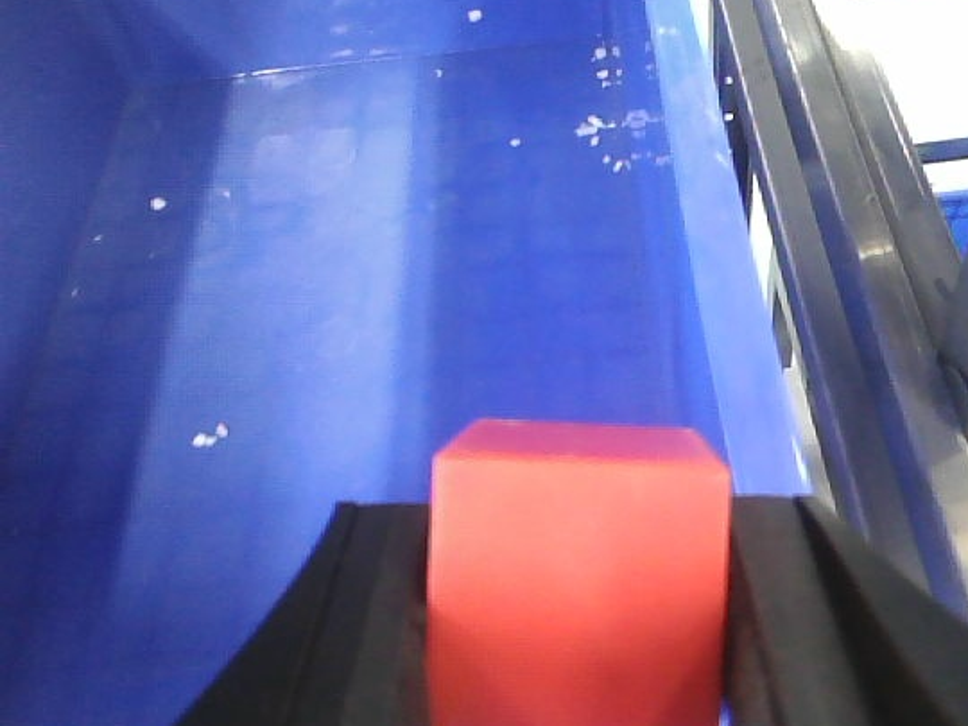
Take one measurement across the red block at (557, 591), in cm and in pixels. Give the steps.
Real size ≈ 3.3 cm
Edge pixels: (427, 585), (726, 600)
Size in pixels = sqrt((726 - 427)^2 + (600 - 585)^2) = 299 px
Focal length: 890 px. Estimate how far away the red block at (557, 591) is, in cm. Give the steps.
Distance = focal length * real size / size in pixels = 890 * 3.3 / 299 = 9.8 cm
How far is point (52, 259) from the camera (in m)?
0.471
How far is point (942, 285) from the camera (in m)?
0.428
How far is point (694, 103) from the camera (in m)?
0.274
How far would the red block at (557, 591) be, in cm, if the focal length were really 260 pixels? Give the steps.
Distance = focal length * real size / size in pixels = 260 * 3.3 / 299 = 2.9 cm
